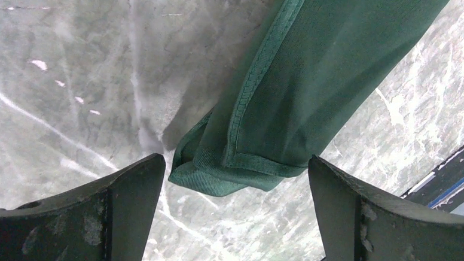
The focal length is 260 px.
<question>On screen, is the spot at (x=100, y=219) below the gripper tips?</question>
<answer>yes</answer>
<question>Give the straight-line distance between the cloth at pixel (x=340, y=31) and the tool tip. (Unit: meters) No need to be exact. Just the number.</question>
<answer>0.09</answer>
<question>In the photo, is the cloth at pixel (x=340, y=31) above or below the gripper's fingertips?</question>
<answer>above</answer>
